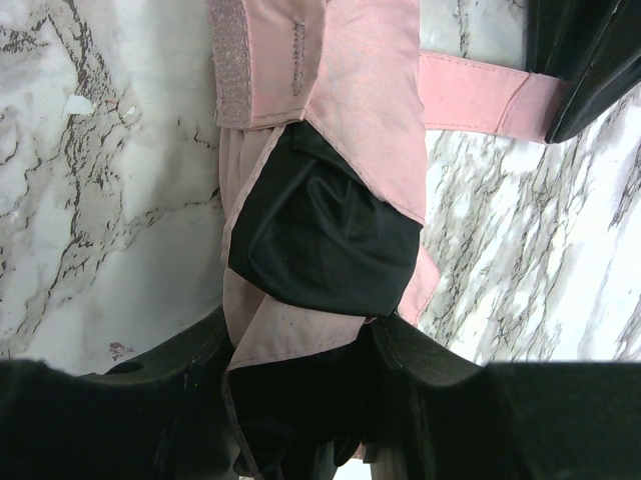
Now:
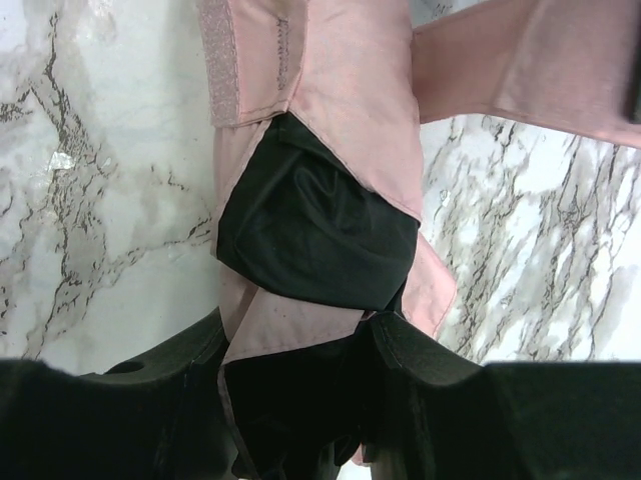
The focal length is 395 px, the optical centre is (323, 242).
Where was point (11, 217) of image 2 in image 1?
[15, 166]
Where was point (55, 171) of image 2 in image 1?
[71, 116]
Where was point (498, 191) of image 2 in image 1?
[488, 169]
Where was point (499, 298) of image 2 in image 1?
[479, 269]
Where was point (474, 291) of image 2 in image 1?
[460, 262]
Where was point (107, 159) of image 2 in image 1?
[131, 108]
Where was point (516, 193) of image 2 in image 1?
[502, 172]
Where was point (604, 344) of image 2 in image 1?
[552, 311]
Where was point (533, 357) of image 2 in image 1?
[500, 323]
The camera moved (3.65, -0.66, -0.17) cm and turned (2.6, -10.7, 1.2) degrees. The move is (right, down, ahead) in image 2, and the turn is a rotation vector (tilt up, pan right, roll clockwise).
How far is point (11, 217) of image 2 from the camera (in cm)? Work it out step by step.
Match in image 1: (15, 166)
Lens distortion: small
Corrected for the turn = (15, 166) rotated by (-2.6, 10.7, -1.2) degrees = (120, 197)
Parallax in x = 120 - 11 = 109 px
Pixels from centre = 120 - 323 = -203 px
Depth = (focal length · move right - pixels from centre · move ahead) / parallax = (395 · 3.65 - (-203) · (-0.17)) / 109 = (1441.75 - 34.51) / 109 = 1407.24 / 109 = 12.9 cm
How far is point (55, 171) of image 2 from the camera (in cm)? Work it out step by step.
Match in image 1: (71, 116)
Lens distortion: small
Corrected for the turn = (71, 116) rotated by (-2.6, 10.7, -1.2) degrees = (165, 150)
Parallax in x = 165 - 55 = 110 px
Pixels from centre = 165 - 323 = -158 px
Depth = (focal length · move right - pixels from centre · move ahead) / parallax = (395 · 3.65 - (-158) · (-0.17)) / 110 = (1441.75 - 26.86) / 110 = 1414.89 / 110 = 12.9 cm
